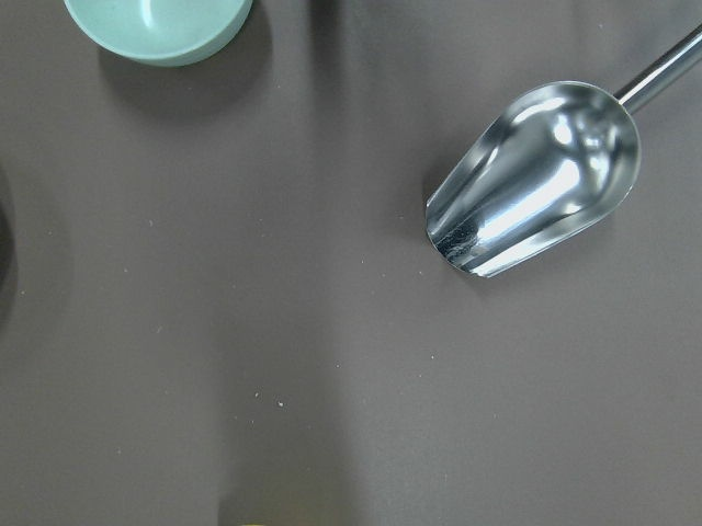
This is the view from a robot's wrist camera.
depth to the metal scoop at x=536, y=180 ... 35 cm.
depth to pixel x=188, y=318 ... 39 cm.
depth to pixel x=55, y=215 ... 39 cm.
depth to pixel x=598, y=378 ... 37 cm.
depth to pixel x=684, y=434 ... 37 cm.
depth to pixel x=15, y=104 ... 40 cm.
